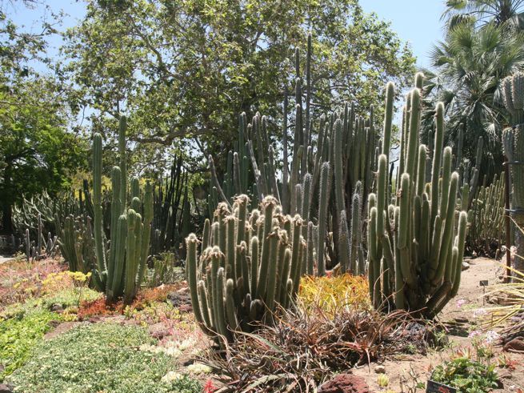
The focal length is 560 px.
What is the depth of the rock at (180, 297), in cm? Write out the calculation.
Endpoints: (166, 299), (190, 295)
Actual size ~ 30.9 cm
Apparent size = sqrt((190 - 166)**2 + (299 - 295)**2) = 24 px
Depth = focal length * actual size / apparent size = 560 * 30.9 / 24 = 721.0 cm
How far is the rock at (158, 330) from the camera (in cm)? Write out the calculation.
Endpoints: (148, 331), (169, 331)
Actual size ~ 22.5 cm
Apparent size = 169 - 148 = 21 px
Depth = focal length * actual size / apparent size = 560 * 22.5 / 21 = 600.0 cm
